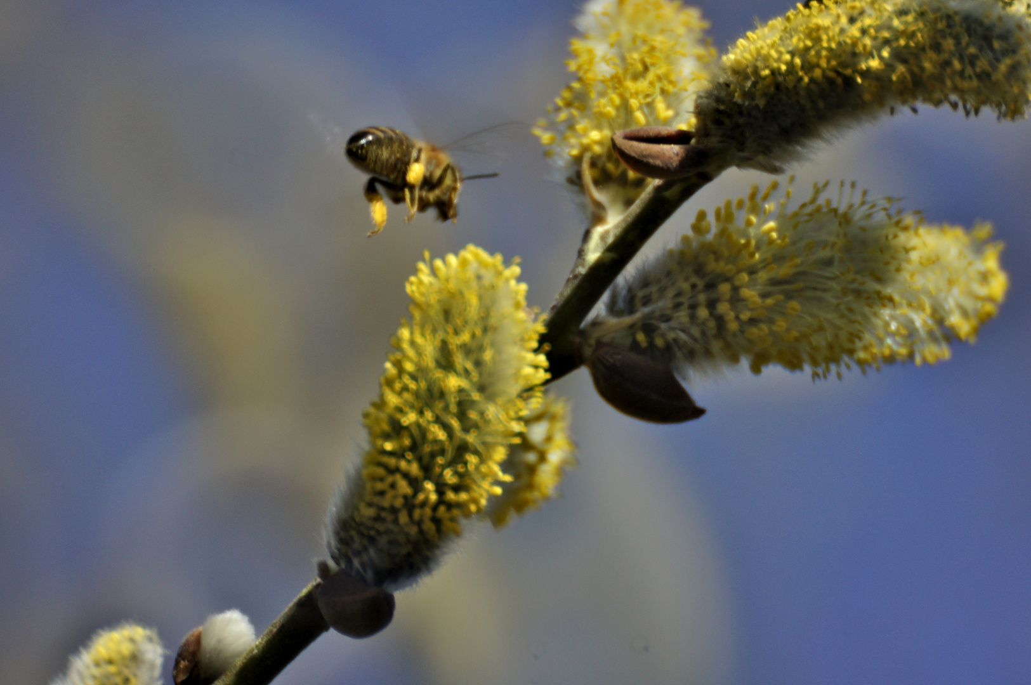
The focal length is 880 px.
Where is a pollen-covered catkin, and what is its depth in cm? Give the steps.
Position in the image: (806, 287)
Edges: (587, 328), (1004, 272)
Apparent span = sqrt((1004 - 587)^2 + (328 - 272)^2) = 421 px
True span: about 3.8 cm
Depth = focal length * true span / apparent span = 880 * 3.8 / 421 = 7.9 cm
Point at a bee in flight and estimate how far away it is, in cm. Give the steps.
Position in the image: (405, 173)
Edges: (346, 145), (457, 199)
Apparent span = sqrt((457 - 346)^2 + (199 - 145)^2) = 123 px
True span: about 1.2 cm
Depth = focal length * true span / apparent span = 880 * 1.2 / 123 = 8.6 cm
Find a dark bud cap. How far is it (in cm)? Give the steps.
Position in the image: (640, 385)
Edges: (589, 358), (697, 417)
Apparent span = sqrt((697 - 589)^2 + (417 - 358)^2) = 123 px
True span: about 1.0 cm
Depth = focal length * true span / apparent span = 880 * 1.0 / 123 = 7.2 cm
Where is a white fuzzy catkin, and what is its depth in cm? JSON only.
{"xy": [224, 642], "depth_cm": 8.4}
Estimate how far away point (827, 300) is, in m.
0.08
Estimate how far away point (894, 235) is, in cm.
8.2
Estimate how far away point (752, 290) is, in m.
0.08
